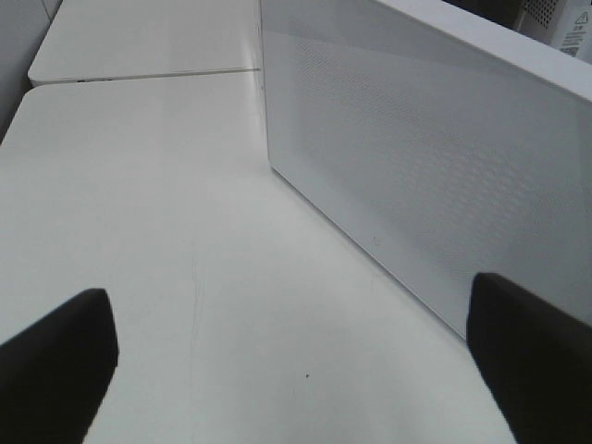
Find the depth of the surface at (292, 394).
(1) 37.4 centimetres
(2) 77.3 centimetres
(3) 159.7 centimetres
1

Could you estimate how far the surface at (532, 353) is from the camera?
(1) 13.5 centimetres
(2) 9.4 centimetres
2

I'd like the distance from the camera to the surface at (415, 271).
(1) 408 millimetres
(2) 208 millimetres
1

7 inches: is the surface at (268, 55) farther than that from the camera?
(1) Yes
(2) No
1

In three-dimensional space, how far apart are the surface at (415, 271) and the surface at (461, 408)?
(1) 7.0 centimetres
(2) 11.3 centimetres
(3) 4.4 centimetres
2

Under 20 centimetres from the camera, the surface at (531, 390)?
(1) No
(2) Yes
2

